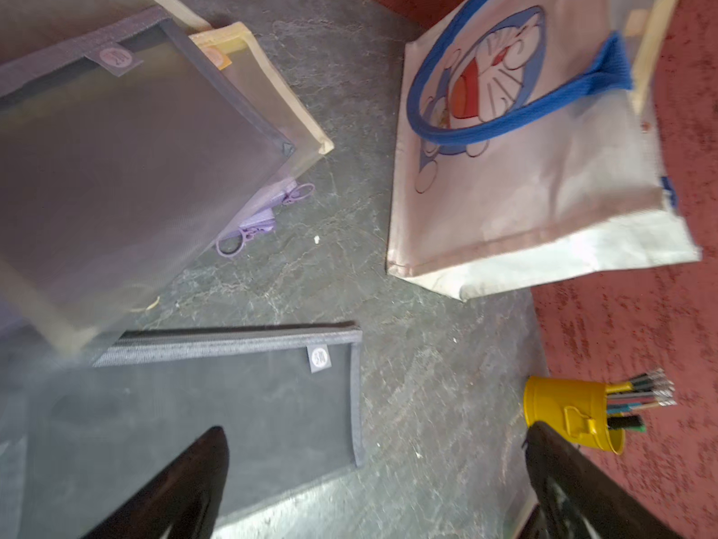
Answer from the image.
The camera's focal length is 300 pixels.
- fingertip-to-canvas bag seen at (529,193) displacement: 12.1 centimeters to the right / 2.8 centimeters up / 17.8 centimeters forward
